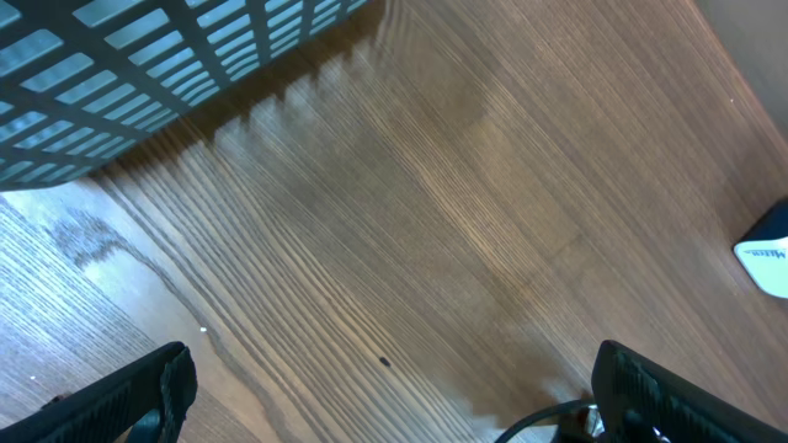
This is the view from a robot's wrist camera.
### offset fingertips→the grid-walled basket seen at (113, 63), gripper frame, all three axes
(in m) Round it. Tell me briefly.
Looks like 0.13 meters left, 0.06 meters up and 0.12 meters forward.

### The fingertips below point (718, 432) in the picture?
No.

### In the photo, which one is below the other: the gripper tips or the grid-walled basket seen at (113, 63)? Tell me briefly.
The gripper tips appear below the grid-walled basket seen at (113, 63) in the photo.

